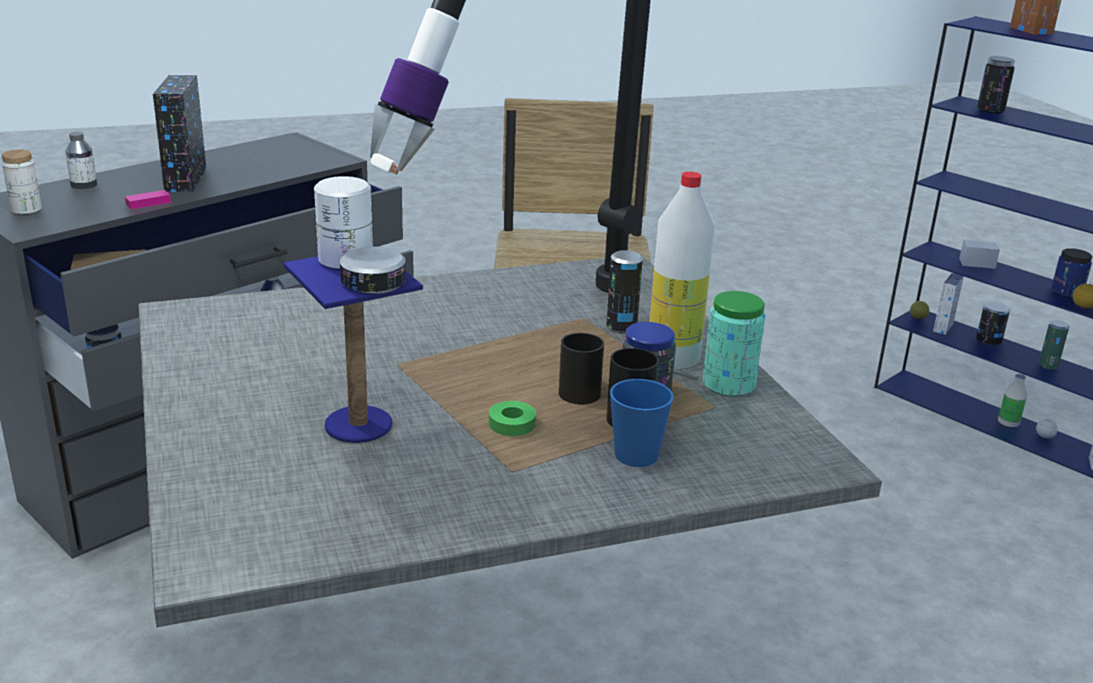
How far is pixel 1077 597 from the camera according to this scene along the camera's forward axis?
263.9cm

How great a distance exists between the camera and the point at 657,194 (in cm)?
507.4

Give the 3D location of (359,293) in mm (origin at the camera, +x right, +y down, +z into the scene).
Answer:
(-241, -62, 1460)

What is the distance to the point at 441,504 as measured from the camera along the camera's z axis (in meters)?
1.459

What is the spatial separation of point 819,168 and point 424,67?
168.24 inches

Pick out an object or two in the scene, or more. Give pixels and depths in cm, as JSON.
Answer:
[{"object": "cup", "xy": [637, 423], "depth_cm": 151.3}]

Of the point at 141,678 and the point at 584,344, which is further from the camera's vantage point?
the point at 141,678

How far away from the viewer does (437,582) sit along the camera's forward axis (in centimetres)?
259.7

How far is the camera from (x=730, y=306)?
1.689m

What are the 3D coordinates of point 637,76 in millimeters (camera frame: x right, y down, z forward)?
(154, -448, 1911)

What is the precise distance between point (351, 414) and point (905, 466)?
6.529 ft

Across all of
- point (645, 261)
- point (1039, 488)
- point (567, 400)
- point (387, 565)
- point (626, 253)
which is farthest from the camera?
point (1039, 488)

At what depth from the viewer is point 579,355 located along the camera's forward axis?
1.664 metres

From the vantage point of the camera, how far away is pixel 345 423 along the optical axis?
5.296 feet

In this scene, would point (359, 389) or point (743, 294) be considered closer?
point (359, 389)

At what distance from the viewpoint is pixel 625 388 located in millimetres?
1572

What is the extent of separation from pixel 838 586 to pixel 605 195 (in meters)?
1.296

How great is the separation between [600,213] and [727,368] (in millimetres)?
451
